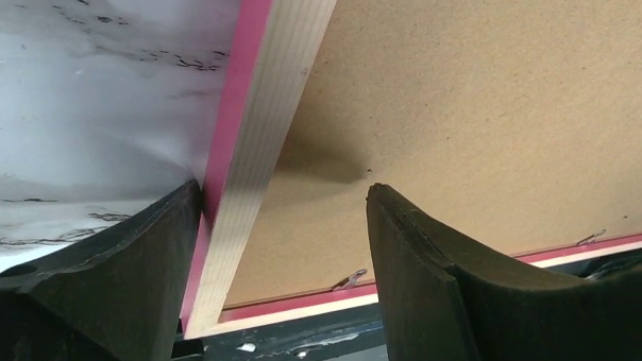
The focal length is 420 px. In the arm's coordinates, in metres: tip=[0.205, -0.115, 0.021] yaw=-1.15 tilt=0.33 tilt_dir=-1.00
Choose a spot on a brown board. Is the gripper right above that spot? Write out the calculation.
Brown board: at (475, 84)
Going straight down, the gripper lands at: (282, 182)
Offset right in the picture ~ 0.073 m
Offset up in the picture ~ 0.029 m
Picture right, in the arm's axes = (cos(yaw), sin(yaw)) = (cos(-1.15), sin(-1.15)) = (0.408, -0.913)
Picture up, in the arm's axes = (-sin(yaw), cos(yaw)) = (0.913, 0.408)
Move = offset right * picture right + offset up * picture up = 0.073 * (0.408, -0.913) + 0.029 * (0.913, 0.408) = (0.056, -0.055) m
Target = tip + move = (0.205, -0.115) + (0.056, -0.055) = (0.261, -0.170) m
Distance to move = sqrt(0.056**2 + (-0.055)**2) = 0.078 m
Lined up (within 0.02 m)? 0.078 >= 0.02, so no
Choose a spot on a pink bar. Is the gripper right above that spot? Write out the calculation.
Pink bar: at (246, 35)
Going straight down, the gripper lands at: (282, 182)
Offset right in the picture ~ -0.006 m
Offset up in the picture ~ 0.064 m
Picture right, in the arm's axes = (cos(yaw), sin(yaw)) = (cos(-1.15), sin(-1.15)) = (0.408, -0.913)
Picture up, in the arm's axes = (-sin(yaw), cos(yaw)) = (0.913, 0.408)
Move = offset right * picture right + offset up * picture up = -0.006 * (0.408, -0.913) + 0.064 * (0.913, 0.408) = (0.056, 0.032) m
Target = tip + move = (0.205, -0.115) + (0.056, 0.032) = (0.261, -0.083) m
Distance to move = sqrt(0.056**2 + 0.032**2) = 0.064 m
Lined up (within 0.02 m)? 0.064 >= 0.02, so no
